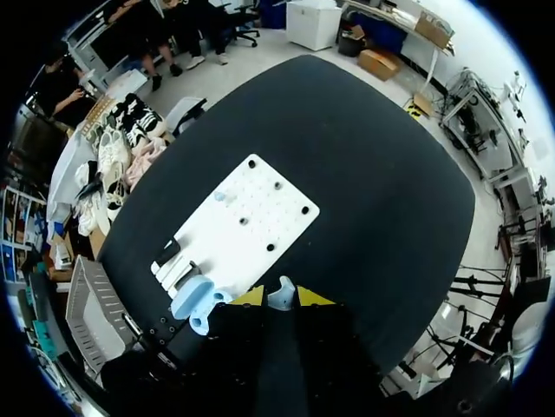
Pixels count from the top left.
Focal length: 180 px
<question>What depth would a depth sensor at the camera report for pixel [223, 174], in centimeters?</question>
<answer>31.6</answer>
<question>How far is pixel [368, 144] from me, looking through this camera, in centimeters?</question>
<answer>32.4</answer>
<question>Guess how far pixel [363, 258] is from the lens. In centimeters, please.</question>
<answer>28.6</answer>
